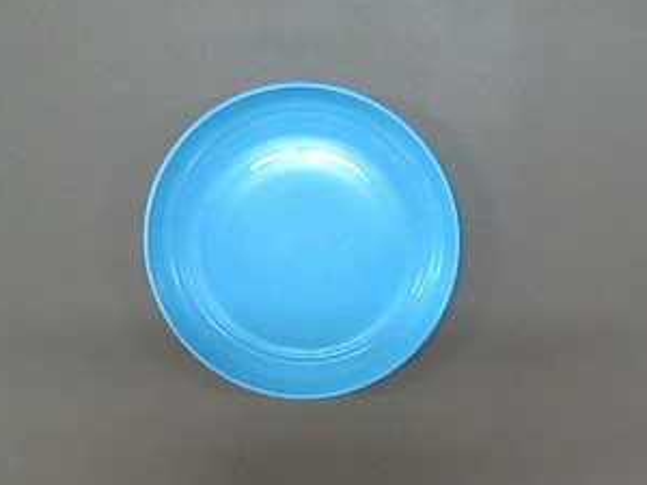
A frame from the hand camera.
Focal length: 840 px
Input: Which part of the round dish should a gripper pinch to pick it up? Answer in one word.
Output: Rim
Input: Report the depth value at pixel (162, 382). In centimetres, please.
Output: Along the camera's viewing axis, pixel (162, 382) is 56.5 cm out.
Input: Compute the depth of pixel (61, 11) in camera coordinates. In centimetres, please.
Output: The camera sees pixel (61, 11) at a depth of 54.6 cm.
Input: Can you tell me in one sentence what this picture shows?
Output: A shiny, round blue plate sits alone on a plain grey surface, seen from above.
Input: Along the viewing direction, how far away is the blue plate located at (305, 240), in centimetres?
Output: The estimated depth of the blue plate located at (305, 240) from the camera is 54.7 cm.
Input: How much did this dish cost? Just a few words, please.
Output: Can't tell from the photo.
